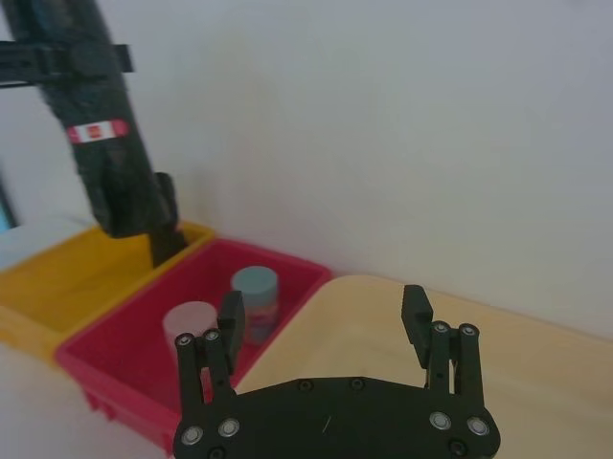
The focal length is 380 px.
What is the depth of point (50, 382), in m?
0.394
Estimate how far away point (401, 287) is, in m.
0.411
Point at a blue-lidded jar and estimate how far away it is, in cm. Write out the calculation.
Pixel: (256, 282)
Edge pixels: (255, 266), (255, 343)
Size in the image = 343 - 266 = 77 px
Physical size ≈ 8.8 cm
Distance from the camera = focal length * physical size / size in the image = 380 * 8.8 / 77 = 43.4 cm
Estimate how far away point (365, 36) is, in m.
0.333
